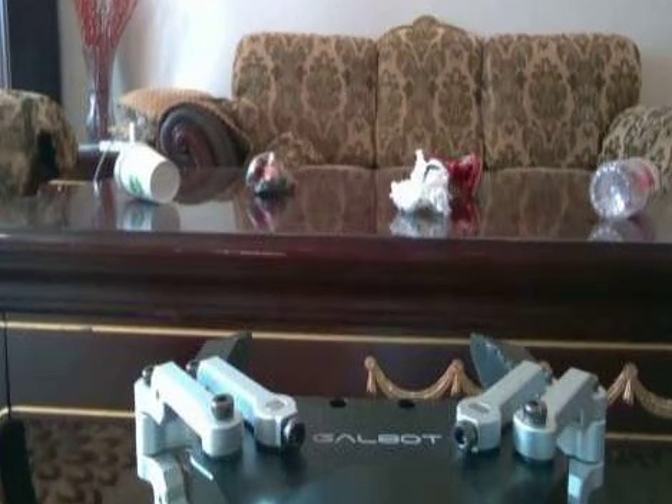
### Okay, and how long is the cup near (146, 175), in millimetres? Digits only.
108

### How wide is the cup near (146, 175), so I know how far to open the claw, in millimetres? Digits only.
75

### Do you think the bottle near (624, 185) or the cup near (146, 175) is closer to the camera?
bottle

